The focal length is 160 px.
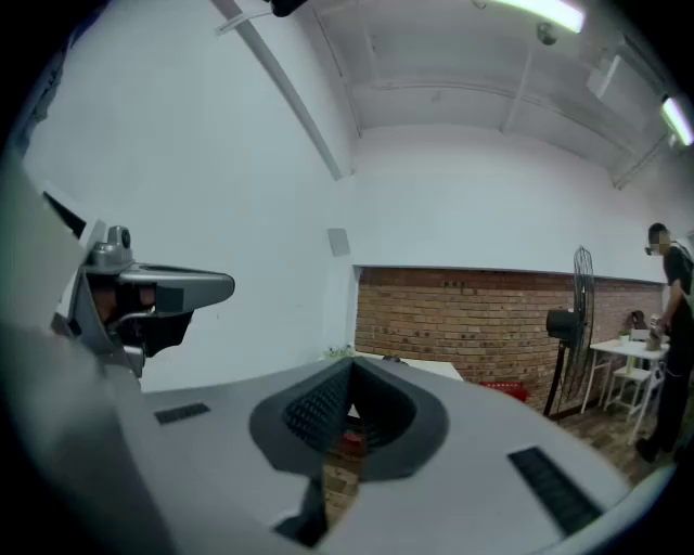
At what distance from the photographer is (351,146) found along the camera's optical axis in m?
1.451

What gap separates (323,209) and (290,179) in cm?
38.8

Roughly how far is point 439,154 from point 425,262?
1124mm

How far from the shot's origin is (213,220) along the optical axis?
0.418m

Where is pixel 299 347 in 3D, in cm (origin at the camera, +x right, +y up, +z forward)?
(-30.3, -41.8, 89.8)

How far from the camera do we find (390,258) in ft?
3.984

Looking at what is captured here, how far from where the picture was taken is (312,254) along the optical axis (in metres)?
1.018

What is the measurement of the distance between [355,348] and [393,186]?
144.2cm

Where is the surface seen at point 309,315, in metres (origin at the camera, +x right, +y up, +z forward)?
(-0.263, -0.250, 1.004)

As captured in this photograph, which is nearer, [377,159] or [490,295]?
[490,295]

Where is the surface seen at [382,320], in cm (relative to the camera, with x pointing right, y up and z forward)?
(25.6, -35.7, 129.7)

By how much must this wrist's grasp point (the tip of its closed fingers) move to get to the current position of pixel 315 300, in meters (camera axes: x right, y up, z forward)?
(-0.233, -0.108, 0.961)

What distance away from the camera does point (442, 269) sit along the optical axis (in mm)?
1223

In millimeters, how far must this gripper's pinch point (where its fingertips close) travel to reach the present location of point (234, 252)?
592

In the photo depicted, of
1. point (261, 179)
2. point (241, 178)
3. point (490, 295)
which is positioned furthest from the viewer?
point (490, 295)

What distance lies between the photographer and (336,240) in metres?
1.215

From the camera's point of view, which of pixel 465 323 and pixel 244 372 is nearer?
pixel 244 372

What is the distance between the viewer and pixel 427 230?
45.73 inches

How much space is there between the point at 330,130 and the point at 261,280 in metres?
1.178

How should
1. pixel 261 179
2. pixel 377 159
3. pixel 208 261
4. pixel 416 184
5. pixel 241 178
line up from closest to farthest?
1. pixel 208 261
2. pixel 241 178
3. pixel 261 179
4. pixel 416 184
5. pixel 377 159

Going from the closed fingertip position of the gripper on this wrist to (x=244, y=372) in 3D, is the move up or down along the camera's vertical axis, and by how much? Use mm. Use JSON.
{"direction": "down", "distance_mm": 327}

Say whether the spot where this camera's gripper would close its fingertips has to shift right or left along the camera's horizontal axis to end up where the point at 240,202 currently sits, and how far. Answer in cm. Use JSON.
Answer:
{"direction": "left", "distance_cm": 40.6}

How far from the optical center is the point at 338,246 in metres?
1.245

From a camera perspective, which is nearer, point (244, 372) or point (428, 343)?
point (244, 372)

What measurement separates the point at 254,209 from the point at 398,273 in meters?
1.117

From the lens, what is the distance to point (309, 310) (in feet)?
3.289

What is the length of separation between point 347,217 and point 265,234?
26.59 inches
